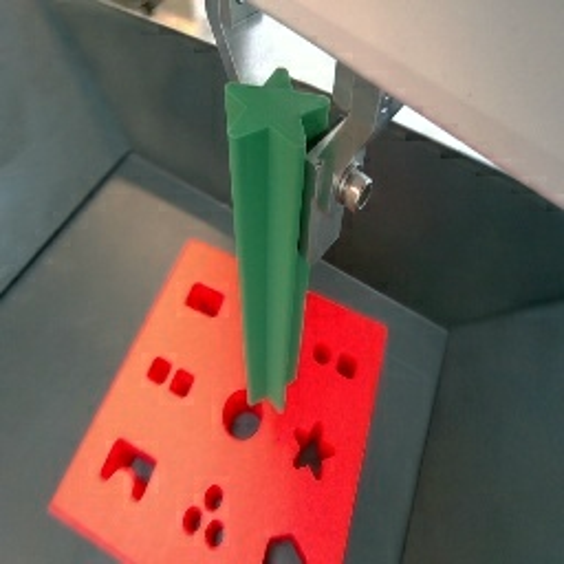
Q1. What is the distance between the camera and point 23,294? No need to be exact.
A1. Around 418 mm.

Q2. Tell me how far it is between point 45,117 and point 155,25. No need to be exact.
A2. 186 mm

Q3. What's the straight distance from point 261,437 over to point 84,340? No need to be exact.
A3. Roughly 232 mm.

